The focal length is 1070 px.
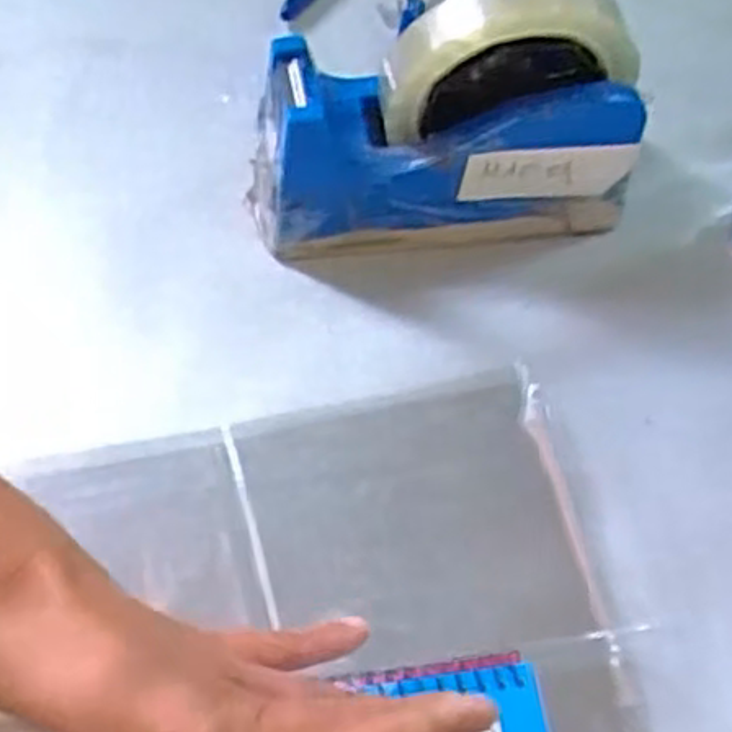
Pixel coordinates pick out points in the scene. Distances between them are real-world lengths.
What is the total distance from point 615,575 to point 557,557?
0.89 inches

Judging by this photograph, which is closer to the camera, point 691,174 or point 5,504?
point 5,504

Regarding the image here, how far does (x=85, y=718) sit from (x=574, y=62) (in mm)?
310

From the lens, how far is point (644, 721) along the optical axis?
402 millimetres

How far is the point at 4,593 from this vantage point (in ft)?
0.946

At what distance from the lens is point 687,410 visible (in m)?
0.458

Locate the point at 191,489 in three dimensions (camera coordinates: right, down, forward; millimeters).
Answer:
(-71, 50, 434)

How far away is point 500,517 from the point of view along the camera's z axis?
438 millimetres

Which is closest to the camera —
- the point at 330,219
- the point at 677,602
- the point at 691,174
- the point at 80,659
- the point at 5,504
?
the point at 80,659

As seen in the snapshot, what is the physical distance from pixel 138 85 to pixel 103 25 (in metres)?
0.043

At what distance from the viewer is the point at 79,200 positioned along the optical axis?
49.5 centimetres

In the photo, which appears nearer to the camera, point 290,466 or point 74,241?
point 290,466

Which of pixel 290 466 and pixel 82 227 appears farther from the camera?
pixel 82 227

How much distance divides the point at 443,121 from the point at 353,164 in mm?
43

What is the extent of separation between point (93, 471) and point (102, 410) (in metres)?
0.026

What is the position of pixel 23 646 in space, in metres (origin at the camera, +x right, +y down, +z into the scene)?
(-0.090, 0.073, 0.276)

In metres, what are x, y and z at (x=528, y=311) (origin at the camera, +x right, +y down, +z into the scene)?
(0.071, -0.024, 0.476)

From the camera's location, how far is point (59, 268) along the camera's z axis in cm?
47.5

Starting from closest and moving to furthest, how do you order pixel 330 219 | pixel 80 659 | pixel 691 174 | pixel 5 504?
1. pixel 80 659
2. pixel 5 504
3. pixel 330 219
4. pixel 691 174

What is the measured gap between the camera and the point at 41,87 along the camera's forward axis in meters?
0.520

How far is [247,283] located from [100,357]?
0.073 metres

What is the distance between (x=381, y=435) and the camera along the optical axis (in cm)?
44.9

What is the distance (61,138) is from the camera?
509mm
